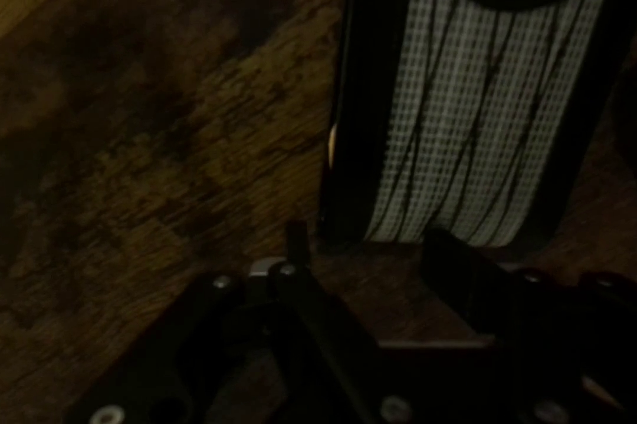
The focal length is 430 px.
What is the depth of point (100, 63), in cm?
15.0
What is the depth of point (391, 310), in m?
0.194
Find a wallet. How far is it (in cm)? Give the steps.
Pixel: (465, 129)
Endpoints: (332, 114), (593, 127)
Apparent size = sqrt((593 - 332)^2 + (127 - 114)^2) = 261 px
Physical size ≈ 9.2 cm
Distance = focal length * physical size / apparent size = 430 * 9.2 / 261 = 15.2 cm
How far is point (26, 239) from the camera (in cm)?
17.1
